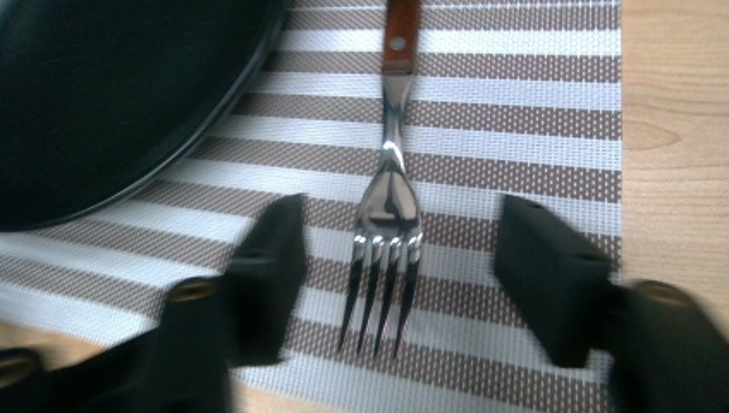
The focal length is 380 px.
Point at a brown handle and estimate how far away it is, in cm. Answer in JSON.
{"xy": [396, 28], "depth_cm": 15.3}
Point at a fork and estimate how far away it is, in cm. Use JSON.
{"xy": [387, 229], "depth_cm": 12.2}
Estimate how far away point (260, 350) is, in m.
0.072
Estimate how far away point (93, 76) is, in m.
0.185
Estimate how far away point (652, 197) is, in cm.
12.1
